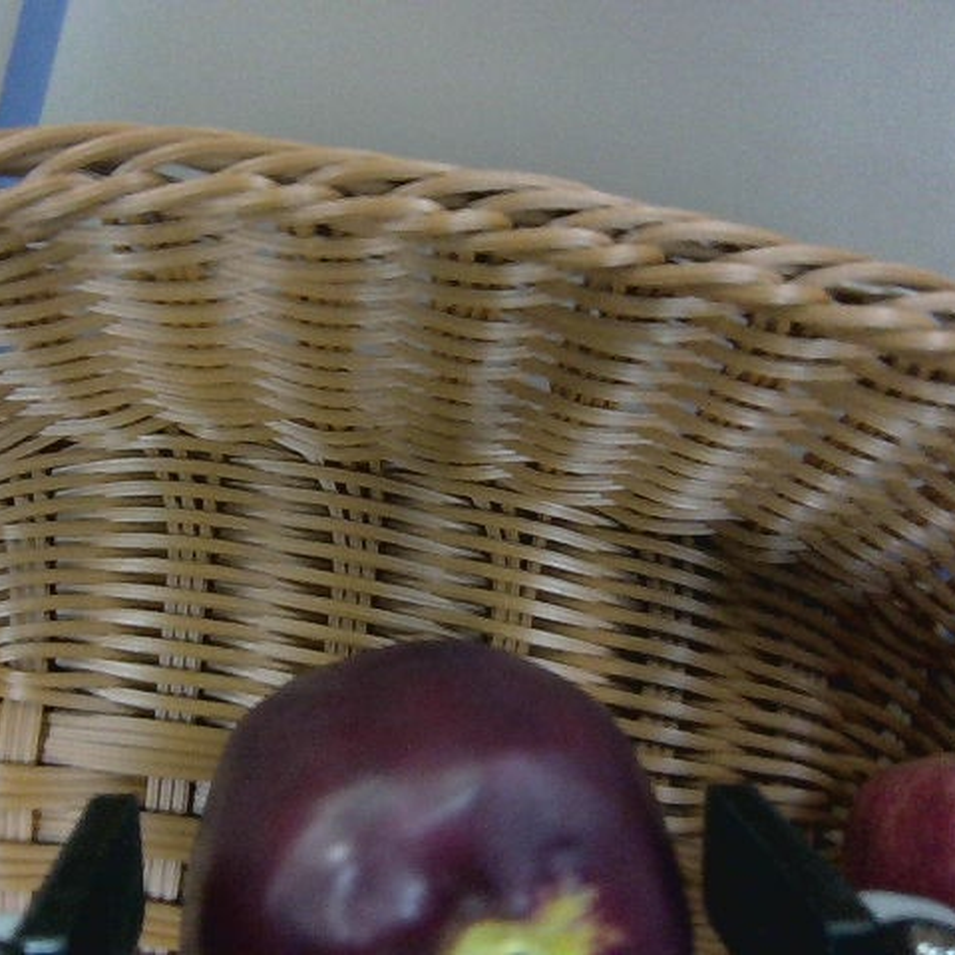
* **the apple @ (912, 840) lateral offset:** Right: 0.08m
